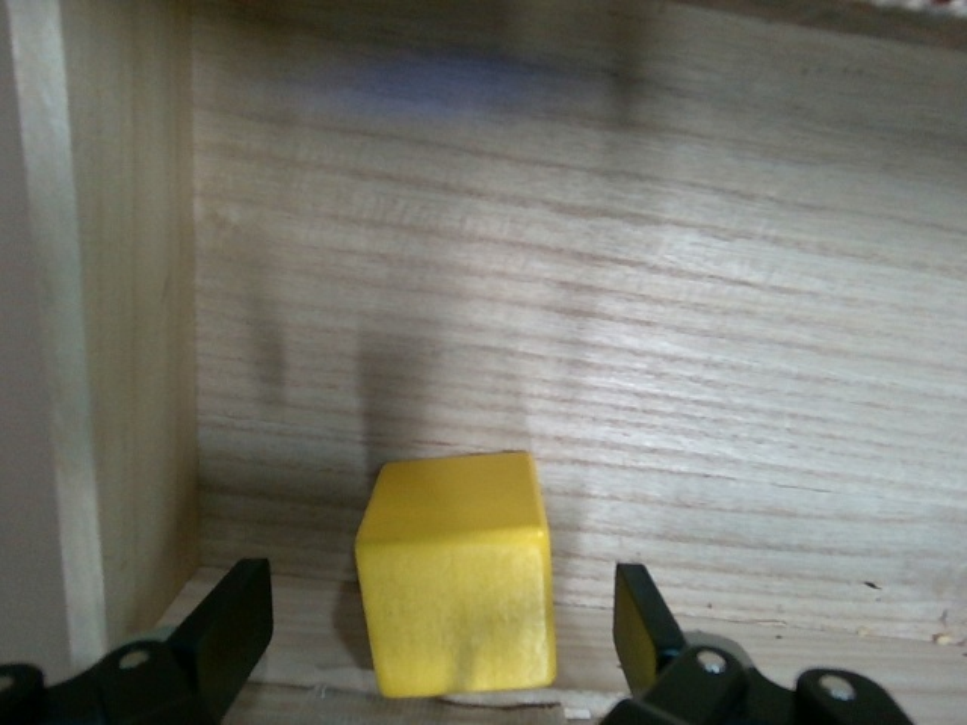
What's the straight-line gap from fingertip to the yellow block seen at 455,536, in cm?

2.5

